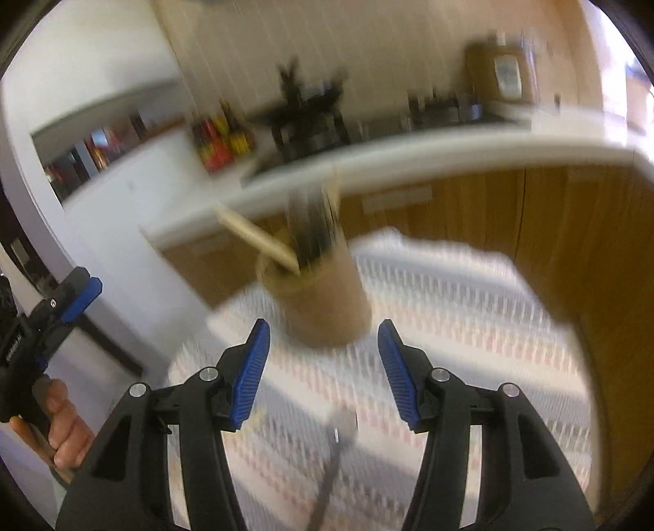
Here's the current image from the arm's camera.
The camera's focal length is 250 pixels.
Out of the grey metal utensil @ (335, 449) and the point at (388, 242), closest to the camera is the grey metal utensil @ (335, 449).
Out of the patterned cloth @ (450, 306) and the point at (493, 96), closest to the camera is the patterned cloth @ (450, 306).
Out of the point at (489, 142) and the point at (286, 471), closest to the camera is the point at (286, 471).
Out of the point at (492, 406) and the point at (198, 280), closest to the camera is the point at (492, 406).
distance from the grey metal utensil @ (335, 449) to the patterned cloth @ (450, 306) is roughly 0.209 meters
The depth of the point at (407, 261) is 0.353 meters.
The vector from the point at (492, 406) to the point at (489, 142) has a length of 0.469 meters.
